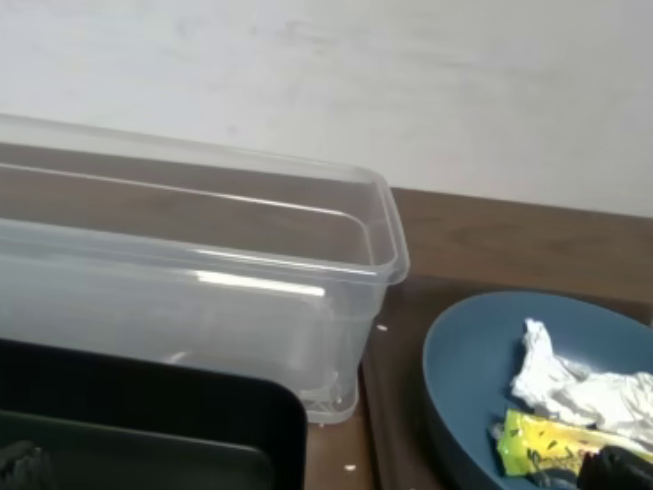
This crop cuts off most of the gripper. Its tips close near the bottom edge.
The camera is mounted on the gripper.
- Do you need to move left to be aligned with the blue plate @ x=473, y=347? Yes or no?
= No
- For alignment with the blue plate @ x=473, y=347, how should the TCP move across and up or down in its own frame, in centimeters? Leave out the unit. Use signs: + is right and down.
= 10.0, 13.0
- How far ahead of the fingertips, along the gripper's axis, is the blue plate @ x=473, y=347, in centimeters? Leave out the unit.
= 23.9
